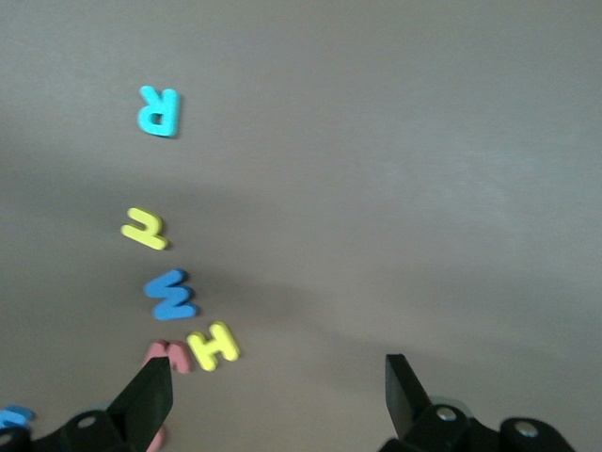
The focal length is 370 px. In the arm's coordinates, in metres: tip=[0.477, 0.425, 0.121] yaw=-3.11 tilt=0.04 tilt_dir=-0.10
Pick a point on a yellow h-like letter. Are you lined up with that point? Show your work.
Yellow h-like letter: pixel (205, 348)
Going straight down, the gripper lands at: (293, 285)
Error right in the image ~ -0.070 m
Error up in the image ~ -0.050 m
Image right, in the arm's axes = (cos(yaw), sin(yaw)) = (cos(-3.11), sin(-3.11)) = (-1.000, -0.032)
Image up, in the arm's axes = (-sin(yaw), cos(yaw)) = (0.032, -1.000)
Move = error right * image right + error up * image up = -0.070 * (-1.000, -0.032) + (-0.050) * (0.032, -1.000) = (0.068, 0.052) m
Goal = tip + move = (0.477, 0.425) + (0.068, 0.052) = (0.545, 0.477) m
Distance to move = sqrt(0.068**2 + 0.052**2) = 0.086 m
Lined up (within 0.02 m)? 0.086 >= 0.02, so no
